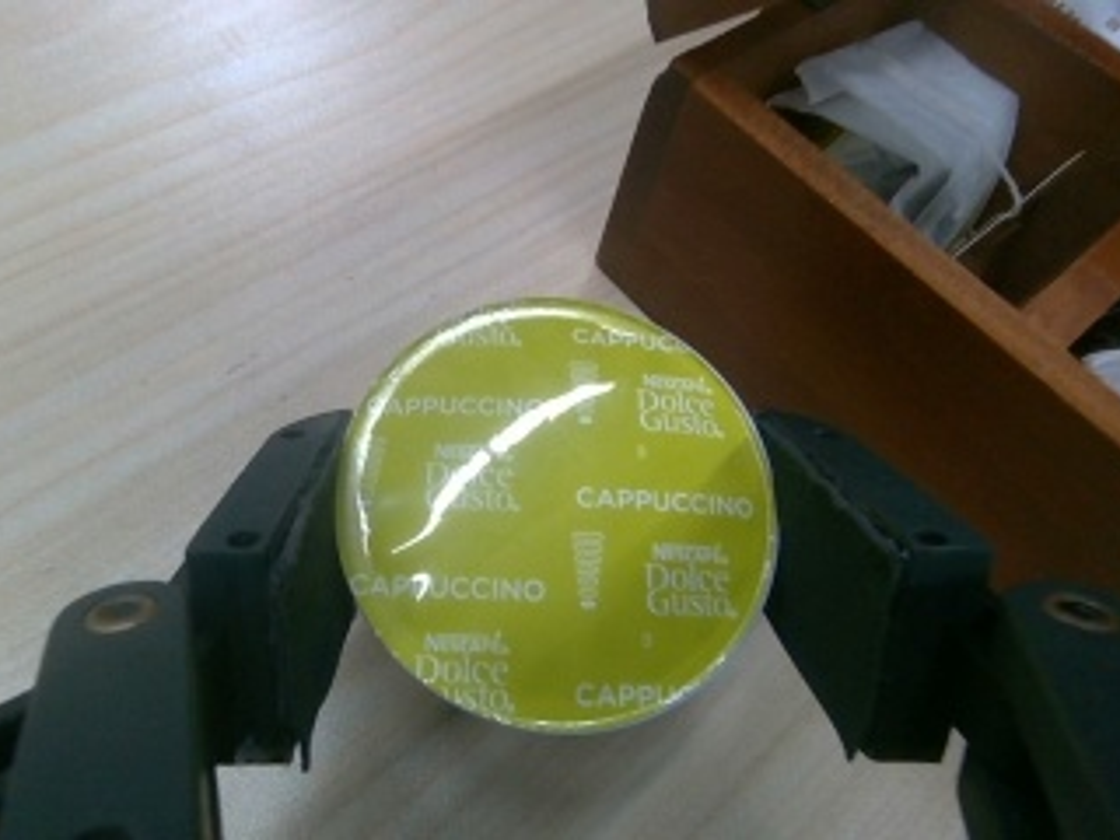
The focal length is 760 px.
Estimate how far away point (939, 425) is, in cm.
11.3
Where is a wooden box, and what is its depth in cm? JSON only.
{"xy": [883, 341], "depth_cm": 11.3}
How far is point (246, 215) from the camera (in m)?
0.16
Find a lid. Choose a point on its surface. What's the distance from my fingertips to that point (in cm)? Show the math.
Where the fingertips would meet: at (544, 470), depth ≈ 11.4 cm
Lid: at (558, 523), depth ≈ 7.8 cm
Forward = object depth - fingertip depth = 7.8 - 11.4 = -3.6 cm
Right of the fingertips ≈ -0.2 cm
Down from the fingertips ≈ 0.3 cm
Straight-line distance = sqrt(forward^2 + right^2 + down^2) = sqrt((-3.6)^2 + (-0.2)^2 + 0.3^2) = 3.6 cm
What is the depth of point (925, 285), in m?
0.10
